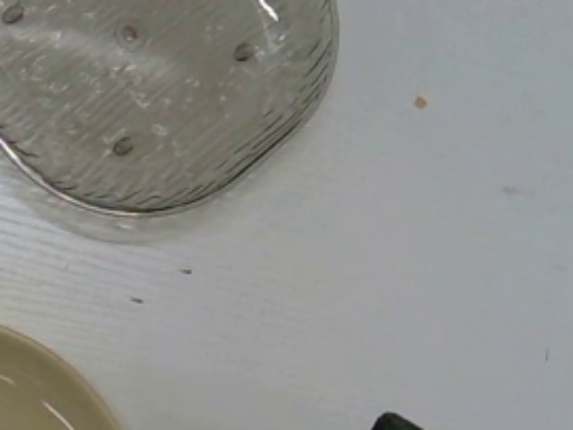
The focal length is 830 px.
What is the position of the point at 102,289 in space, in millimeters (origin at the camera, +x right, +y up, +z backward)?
(-69, -28, -304)

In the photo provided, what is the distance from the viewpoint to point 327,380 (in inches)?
12.68

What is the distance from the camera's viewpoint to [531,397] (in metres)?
0.35

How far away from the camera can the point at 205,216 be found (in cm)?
32.3

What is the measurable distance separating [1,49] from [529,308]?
234mm

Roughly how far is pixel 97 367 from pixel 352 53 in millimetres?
165

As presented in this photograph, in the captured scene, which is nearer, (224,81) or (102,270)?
(102,270)

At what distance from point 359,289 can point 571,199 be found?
104 millimetres

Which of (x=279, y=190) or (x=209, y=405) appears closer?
(x=209, y=405)

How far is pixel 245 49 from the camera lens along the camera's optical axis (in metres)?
0.34

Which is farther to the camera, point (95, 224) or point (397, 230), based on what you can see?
point (397, 230)

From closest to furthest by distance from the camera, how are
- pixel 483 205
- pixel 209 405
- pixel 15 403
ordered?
pixel 15 403
pixel 209 405
pixel 483 205

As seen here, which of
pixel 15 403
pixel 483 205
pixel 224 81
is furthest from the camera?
pixel 483 205

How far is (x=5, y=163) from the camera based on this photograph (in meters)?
0.30

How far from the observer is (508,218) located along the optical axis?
362mm

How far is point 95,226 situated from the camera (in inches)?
12.18

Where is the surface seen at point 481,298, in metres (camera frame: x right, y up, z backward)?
(0.078, -0.035, -0.349)

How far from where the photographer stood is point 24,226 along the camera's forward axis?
30.1 centimetres

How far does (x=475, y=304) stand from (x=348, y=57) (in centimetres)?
11.3

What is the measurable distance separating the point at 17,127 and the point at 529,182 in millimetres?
211

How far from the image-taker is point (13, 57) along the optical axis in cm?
31.1

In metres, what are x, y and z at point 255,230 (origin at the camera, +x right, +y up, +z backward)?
(-0.012, -0.007, -0.328)

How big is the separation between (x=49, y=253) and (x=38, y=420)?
0.205ft
